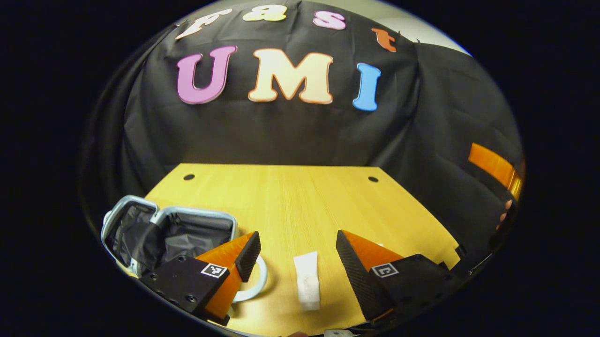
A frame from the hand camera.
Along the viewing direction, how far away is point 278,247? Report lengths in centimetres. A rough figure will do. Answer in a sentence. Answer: The camera sees point 278,247 at a depth of 29 centimeters.
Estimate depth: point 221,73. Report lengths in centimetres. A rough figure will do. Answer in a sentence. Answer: Point 221,73 has a depth from the camera of 41 centimeters.
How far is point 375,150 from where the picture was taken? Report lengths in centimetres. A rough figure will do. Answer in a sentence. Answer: In camera coordinates, point 375,150 has a depth of 74 centimeters.
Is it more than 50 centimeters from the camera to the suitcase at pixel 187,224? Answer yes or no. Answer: no
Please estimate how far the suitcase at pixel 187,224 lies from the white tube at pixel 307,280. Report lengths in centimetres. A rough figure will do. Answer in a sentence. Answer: The estimated distance from the white tube at pixel 307,280 to the suitcase at pixel 187,224 is 31 centimeters.
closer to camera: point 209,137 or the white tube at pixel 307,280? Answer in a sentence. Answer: Comparing how far point 209,137 and the white tube at pixel 307,280 are from the camera, the nearer is the white tube at pixel 307,280.
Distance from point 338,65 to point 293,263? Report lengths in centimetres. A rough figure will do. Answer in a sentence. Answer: The Euclidean distance from point 293,263 to point 338,65 measures 81 centimeters.
